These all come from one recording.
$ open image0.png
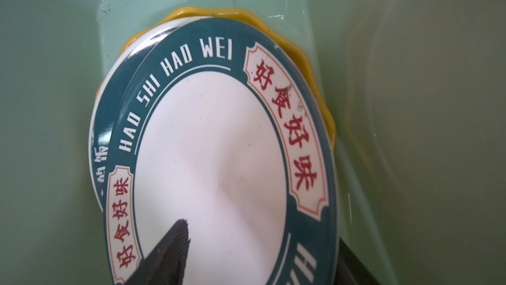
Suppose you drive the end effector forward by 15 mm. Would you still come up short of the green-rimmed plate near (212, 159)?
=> Yes
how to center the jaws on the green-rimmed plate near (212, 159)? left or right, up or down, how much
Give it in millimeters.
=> left by 20 / up by 9
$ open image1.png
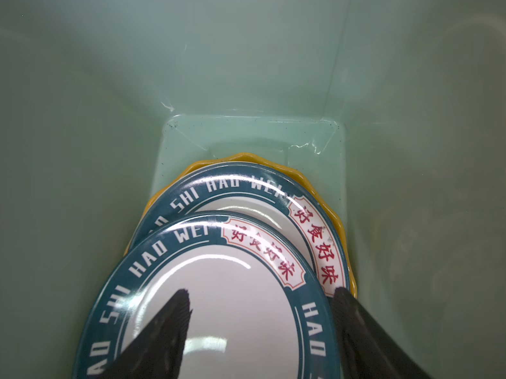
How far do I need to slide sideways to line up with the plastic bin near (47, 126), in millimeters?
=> left by 132
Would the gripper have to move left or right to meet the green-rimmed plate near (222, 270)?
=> left
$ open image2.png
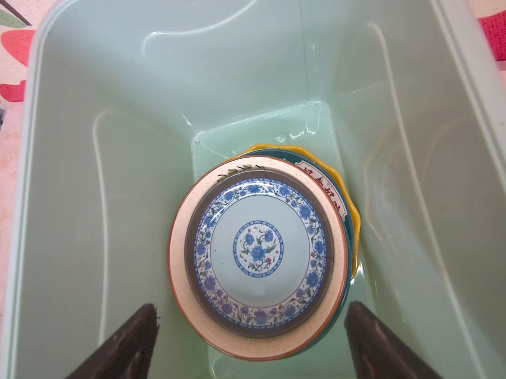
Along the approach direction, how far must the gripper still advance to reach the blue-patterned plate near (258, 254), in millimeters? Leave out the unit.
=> 124
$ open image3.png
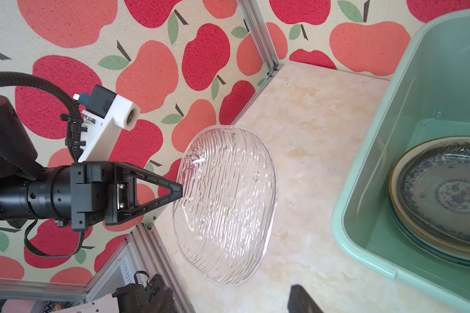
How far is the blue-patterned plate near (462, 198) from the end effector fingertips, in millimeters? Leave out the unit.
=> 422
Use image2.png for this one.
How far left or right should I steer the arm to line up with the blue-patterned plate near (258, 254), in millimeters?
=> right by 11
